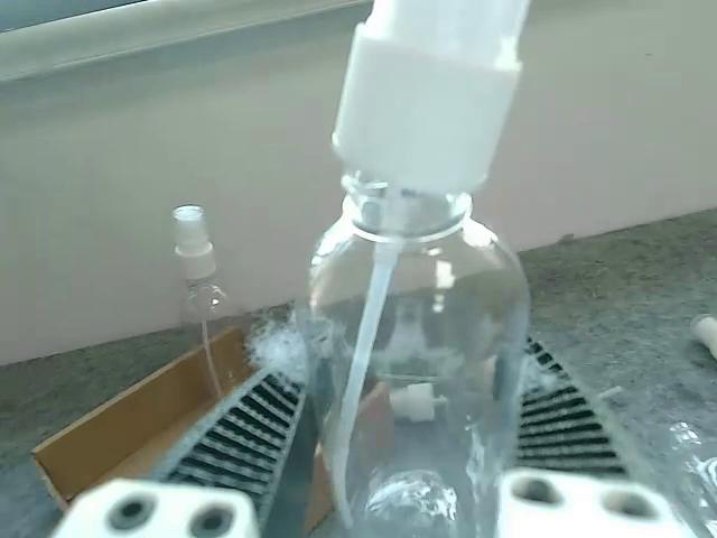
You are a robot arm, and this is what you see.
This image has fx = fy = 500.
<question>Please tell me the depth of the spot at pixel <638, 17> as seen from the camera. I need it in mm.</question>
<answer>407 mm</answer>
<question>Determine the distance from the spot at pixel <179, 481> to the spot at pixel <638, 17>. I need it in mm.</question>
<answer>474 mm</answer>
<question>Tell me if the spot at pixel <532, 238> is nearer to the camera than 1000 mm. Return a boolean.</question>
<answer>true</answer>
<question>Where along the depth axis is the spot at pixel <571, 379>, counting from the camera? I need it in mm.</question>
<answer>100 mm</answer>
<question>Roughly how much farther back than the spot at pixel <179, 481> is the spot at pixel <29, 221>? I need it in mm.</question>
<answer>348 mm</answer>
